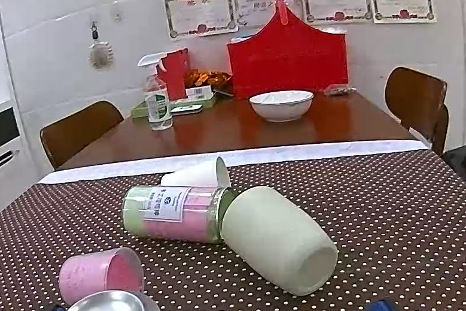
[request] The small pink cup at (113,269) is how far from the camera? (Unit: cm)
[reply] 33.1 cm
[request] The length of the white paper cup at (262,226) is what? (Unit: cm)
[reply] 12.1 cm
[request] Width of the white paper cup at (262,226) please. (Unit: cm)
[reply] 7.1 cm
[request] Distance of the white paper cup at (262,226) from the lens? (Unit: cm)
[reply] 34.1 cm
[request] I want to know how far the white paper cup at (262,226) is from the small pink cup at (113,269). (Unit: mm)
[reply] 145 mm
